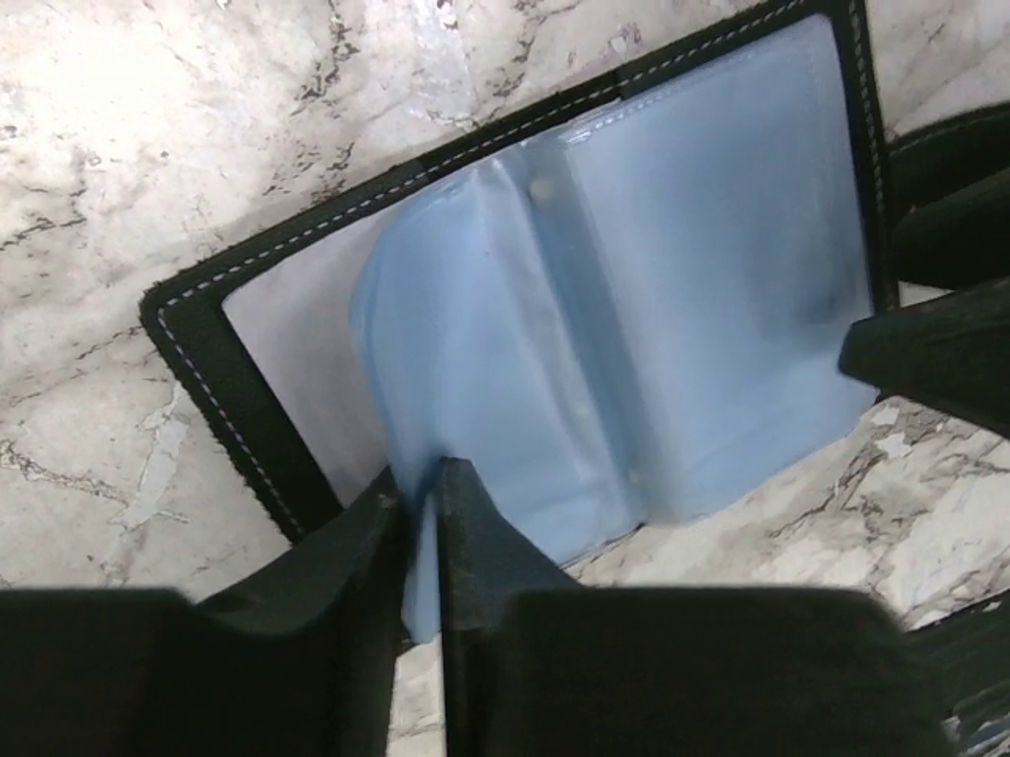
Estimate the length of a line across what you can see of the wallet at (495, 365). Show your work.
Physical span ≈ 15.9 cm
Endpoints: (246, 479), (888, 187)
Span in the image = √((888 − 246)² + (479 − 187)²) = 705 px
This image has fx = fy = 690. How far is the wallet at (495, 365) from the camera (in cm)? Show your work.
Distance from the camera = focal length × physical span ÷ span in the image = 690 × 15.9 ÷ 705 = 15.6 cm
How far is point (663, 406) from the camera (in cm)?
15.4
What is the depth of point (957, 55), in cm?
15.6
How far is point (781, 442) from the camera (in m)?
0.168
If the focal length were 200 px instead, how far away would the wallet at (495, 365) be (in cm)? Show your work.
Distance from the camera = focal length × physical span ÷ span in the image = 200 × 15.9 ÷ 705 = 4.5 cm
